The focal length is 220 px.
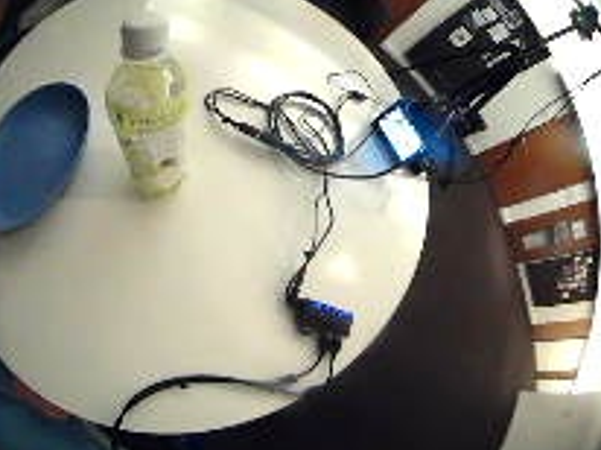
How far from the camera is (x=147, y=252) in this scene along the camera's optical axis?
0.741ft

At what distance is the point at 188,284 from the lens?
23.7 centimetres

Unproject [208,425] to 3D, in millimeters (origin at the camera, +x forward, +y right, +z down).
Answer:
(186, -113, 237)

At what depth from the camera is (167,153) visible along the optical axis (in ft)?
0.565

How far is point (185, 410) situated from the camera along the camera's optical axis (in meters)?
0.183

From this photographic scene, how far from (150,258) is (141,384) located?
5.87 inches

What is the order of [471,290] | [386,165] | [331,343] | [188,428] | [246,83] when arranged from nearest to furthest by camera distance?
[188,428]
[331,343]
[246,83]
[386,165]
[471,290]

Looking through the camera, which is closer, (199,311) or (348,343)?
(199,311)

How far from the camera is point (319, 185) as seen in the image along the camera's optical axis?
370mm

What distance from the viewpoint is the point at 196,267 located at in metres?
0.248

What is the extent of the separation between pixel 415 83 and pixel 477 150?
1370 mm

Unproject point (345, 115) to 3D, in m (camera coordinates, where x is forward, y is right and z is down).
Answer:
(0.458, 0.099, -0.245)

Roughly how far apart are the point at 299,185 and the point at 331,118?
180 millimetres

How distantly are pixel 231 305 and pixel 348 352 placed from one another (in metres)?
0.191

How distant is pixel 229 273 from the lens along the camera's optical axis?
26.3 cm

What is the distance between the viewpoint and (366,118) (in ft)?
1.599

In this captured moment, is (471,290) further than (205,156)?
Yes

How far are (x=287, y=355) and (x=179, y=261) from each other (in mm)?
182

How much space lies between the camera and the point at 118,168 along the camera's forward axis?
0.233m

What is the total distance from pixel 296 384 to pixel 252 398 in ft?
0.207

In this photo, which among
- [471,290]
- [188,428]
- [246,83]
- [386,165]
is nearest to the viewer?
[188,428]

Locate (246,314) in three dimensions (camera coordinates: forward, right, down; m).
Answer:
(0.257, -0.068, 0.110)
